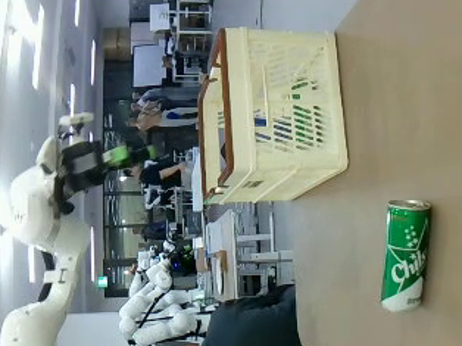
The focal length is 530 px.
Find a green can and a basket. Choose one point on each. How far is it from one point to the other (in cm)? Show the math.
Green can: at (408, 217), depth ~ 60.9 cm
Basket: at (271, 117), depth ~ 85.0 cm
Offset in the image plane ~ 23.0 cm
Depth offset = 85.0 - 60.9 = 24.1 cm
Straight-line distance = sqrt(offset in the image plane**2 + depth offset**2) = sqrt(23.0**2 + 24.1**2) = 33.3 cm
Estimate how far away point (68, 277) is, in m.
1.033
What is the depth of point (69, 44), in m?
4.936
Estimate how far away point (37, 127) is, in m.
4.402
